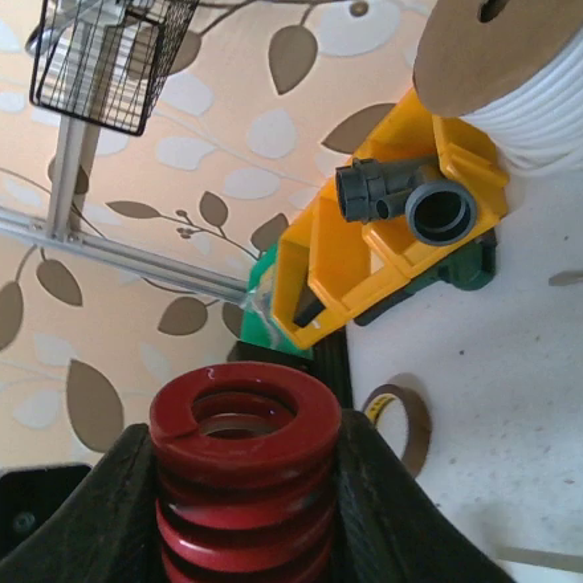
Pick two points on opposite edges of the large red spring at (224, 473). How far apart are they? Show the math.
Real size ≈ 2.7 cm
Opposite edges: (159, 473), (331, 473)
Size in the image = 331 - 159 = 172 px
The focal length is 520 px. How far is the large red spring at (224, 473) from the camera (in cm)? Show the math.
Distance = focal length * real size / size in the image = 520 * 2.7 / 172 = 8.2 cm
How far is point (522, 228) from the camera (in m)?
0.444
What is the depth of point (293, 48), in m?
0.524
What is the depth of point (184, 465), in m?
0.076
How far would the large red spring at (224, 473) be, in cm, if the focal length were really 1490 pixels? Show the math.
Distance = focal length * real size / size in the image = 1490 * 2.7 / 172 = 23.4 cm
